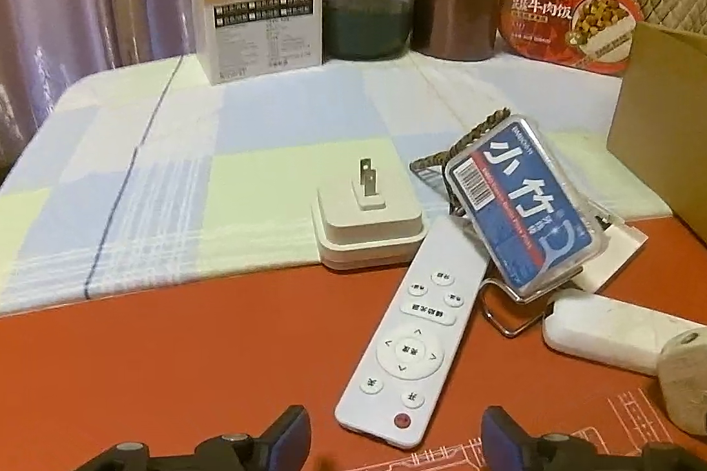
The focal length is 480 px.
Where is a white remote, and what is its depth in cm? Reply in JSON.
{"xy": [390, 399], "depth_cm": 20.8}
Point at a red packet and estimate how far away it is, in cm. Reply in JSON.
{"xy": [555, 17], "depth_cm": 54.5}
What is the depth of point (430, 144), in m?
0.387
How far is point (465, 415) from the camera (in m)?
0.215
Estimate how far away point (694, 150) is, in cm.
30.4
